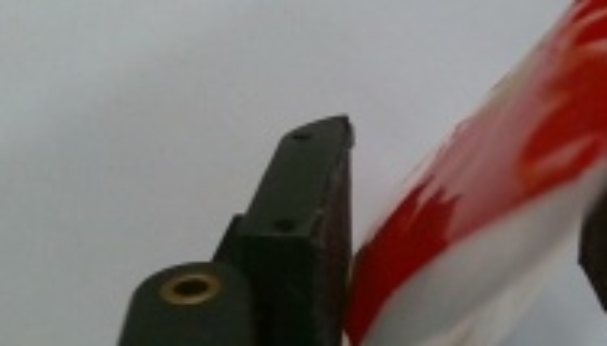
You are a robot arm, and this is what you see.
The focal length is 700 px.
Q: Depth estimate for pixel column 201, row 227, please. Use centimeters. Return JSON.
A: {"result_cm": 24.6}
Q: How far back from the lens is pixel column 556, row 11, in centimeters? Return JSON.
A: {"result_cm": 31.1}
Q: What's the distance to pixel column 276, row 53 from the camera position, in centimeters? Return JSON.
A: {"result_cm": 28.4}
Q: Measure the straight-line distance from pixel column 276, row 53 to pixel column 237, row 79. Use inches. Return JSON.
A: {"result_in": 0.8}
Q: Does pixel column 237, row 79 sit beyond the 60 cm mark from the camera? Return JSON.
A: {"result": false}
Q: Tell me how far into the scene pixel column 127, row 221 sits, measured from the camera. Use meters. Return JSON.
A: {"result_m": 0.245}
